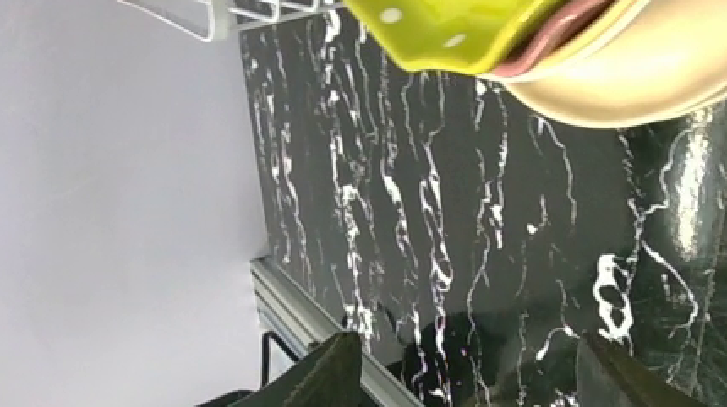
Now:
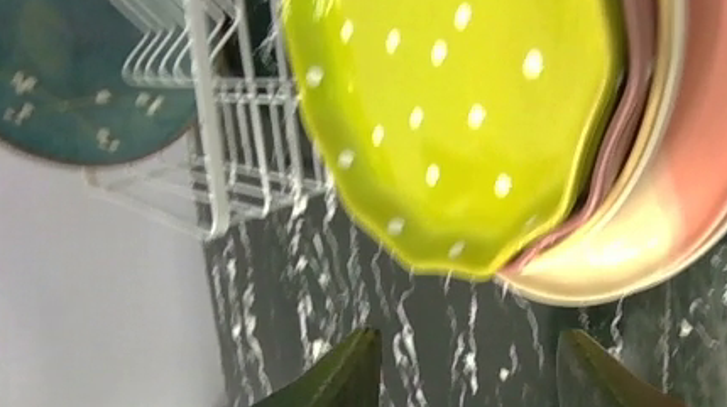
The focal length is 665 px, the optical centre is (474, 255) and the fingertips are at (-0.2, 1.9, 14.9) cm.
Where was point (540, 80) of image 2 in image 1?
out of view
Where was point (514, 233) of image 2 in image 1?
[519, 8]
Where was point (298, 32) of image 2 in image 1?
out of view
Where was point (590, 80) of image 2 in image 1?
out of view
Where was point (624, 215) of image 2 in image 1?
out of view
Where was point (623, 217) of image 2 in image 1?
out of view
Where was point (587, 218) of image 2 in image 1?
out of view
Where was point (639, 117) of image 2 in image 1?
out of view
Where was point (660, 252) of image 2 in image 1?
out of view
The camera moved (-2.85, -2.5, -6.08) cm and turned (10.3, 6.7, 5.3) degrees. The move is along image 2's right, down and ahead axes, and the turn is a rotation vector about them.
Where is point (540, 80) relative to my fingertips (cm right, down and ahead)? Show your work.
Match in image 1: out of view, so can't triangulate
Depth ≈ 22.5 cm
Right of the camera = (x − centre x) × depth ÷ focal length = (540 − 474) × 22.5 ÷ 665 = 2.2 cm
Down from the camera = (y − centre y) × depth ÷ focal length = (80 − 255) × 22.5 ÷ 665 = -5.9 cm
From the fingertips = (right, down, depth) − fingertips = (2.2, -5.9, 22.5) − (-0.2, 1.9, 14.9) = (2.4, -7.8, 7.6) cm
Would closing now pinch that exact spot? no
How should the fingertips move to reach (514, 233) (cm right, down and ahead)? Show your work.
Match in image 1: (519, 8)
Lens distortion: small
With the camera's turn undone = (519, 8) rotated by (-10.3, -6.7, -5.3) degrees = (424, 137)
Shift in y = 137 − 233 = -96 px
Pixels from centre = 137 − 255 = -118 px
Depth = (focal length × move down − pixels from centre × move ahead) ÷ shift = (665 × (-2.5) − (-118) × (-6.08)) ÷ (-96) = (-1662.5 − 717.44) ÷ (-96) = -2379.94 ÷ (-96) = 24.8 cm
Right of the camera = (x − centre x) × depth ÷ focal length = (514 − 474) × 24.8 ÷ 665 = 1.5 cm
Down from the camera = (y − centre y) × depth ÷ focal length = (233 − 255) × 24.8 ÷ 665 = -0.8 cm
From the fingertips = (right, down, depth) − fingertips = (1.5, -0.8, 24.8) − (-0.2, 1.9, 14.9) = (1.7, -2.7, 9.9) cm
Would closing now pinch that exact spot? no
